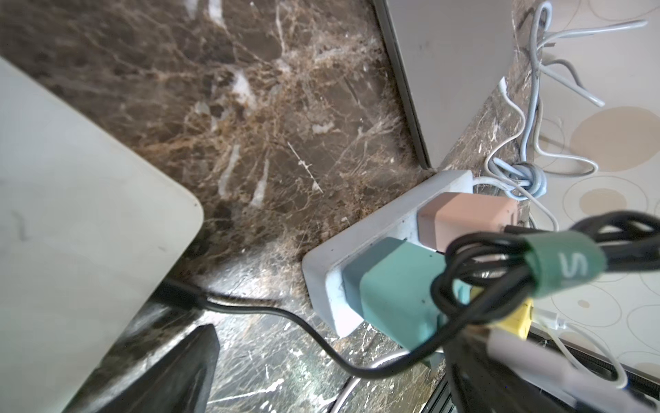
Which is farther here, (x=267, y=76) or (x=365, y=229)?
(x=365, y=229)

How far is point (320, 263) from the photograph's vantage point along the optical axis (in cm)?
12.3

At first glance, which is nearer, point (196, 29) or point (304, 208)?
point (196, 29)

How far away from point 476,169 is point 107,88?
325 mm

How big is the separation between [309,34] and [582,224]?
150mm

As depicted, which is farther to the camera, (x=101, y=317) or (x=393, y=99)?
(x=393, y=99)

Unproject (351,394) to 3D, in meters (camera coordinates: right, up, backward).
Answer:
(0.019, -0.140, -0.183)

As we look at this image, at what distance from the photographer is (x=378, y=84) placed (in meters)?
0.158

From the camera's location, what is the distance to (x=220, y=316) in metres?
0.112

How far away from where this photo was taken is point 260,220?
118 millimetres

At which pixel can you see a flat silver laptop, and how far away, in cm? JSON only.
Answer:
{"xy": [70, 214], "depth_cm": 6.7}

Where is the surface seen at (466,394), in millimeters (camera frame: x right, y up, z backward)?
(49, -62, -81)

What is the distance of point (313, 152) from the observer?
5.22 inches

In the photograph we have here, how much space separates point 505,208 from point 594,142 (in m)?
0.492

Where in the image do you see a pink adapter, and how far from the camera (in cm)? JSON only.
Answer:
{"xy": [463, 218], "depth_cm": 13.8}

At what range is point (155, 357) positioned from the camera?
0.318 feet

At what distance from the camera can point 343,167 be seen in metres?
0.148

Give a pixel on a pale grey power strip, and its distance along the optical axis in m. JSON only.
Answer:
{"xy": [321, 264], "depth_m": 0.122}

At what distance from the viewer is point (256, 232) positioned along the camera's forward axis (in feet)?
0.387

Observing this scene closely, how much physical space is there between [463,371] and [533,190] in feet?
1.041
